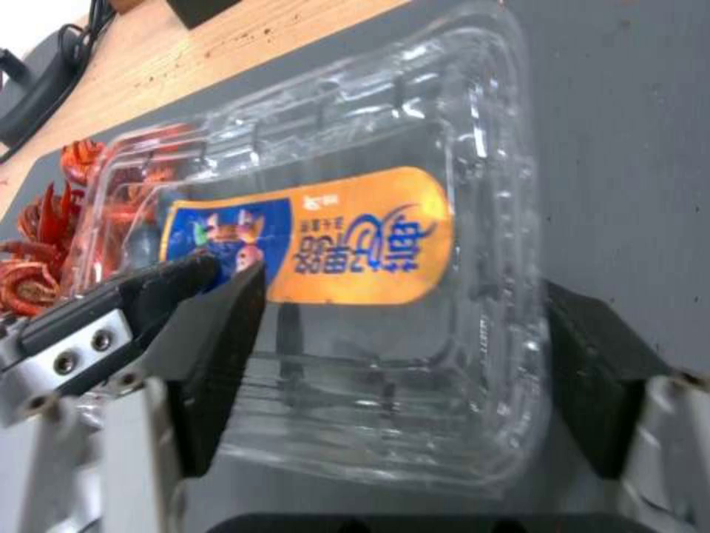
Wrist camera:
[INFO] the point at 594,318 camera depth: 9.9 centimetres
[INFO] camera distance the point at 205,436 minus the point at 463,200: -6.5 centimetres
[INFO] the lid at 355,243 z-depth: 15.4 centimetres
